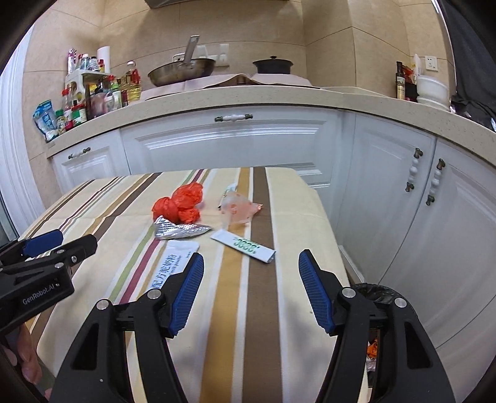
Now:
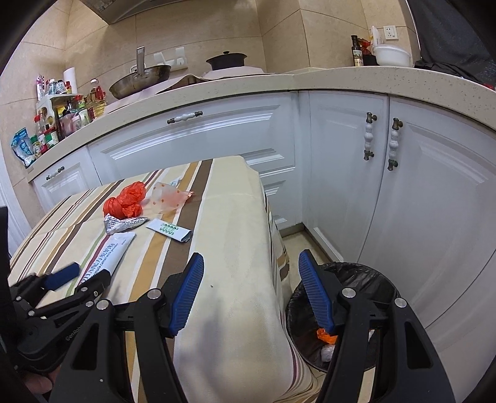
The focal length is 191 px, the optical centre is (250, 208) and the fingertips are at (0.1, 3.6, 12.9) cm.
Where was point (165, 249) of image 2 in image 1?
[245, 269]
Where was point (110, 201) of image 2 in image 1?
[165, 201]
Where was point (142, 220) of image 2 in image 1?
[205, 229]
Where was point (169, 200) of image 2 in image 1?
[241, 212]
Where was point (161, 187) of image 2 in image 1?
[230, 196]
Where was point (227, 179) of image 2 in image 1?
[291, 195]
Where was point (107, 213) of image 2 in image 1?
[159, 214]
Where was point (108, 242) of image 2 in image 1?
[162, 251]
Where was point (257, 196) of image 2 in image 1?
[325, 217]
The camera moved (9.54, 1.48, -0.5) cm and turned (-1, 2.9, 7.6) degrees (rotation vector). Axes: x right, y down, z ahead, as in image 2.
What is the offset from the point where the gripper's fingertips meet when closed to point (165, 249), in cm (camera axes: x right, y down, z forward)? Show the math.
Match in image 1: (245, 269)
Lens distortion: too large to triangulate
Estimated depth ≈ 21.0 cm
Right of the camera ≈ -10.3 cm
Down from the camera ≈ 5.0 cm
From the fingertips = (right, down, depth) − fingertips = (-10.3, 5.0, 21.0) − (0.1, 3.6, 12.9) = (-10.4, 1.4, 8.1) cm
Is that point where the fingertips would close? no
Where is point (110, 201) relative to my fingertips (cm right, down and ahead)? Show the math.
Match in image 1: (165, 201)
Lens distortion: too large to triangulate
Estimated depth ≈ 25.1 cm
Right of the camera ≈ -23.0 cm
Down from the camera ≈ -1.2 cm
From the fingertips = (right, down, depth) − fingertips = (-23.0, -1.2, 25.1) − (0.1, 3.6, 12.9) = (-23.1, -4.8, 12.2) cm
Is that point where the fingertips would close? no
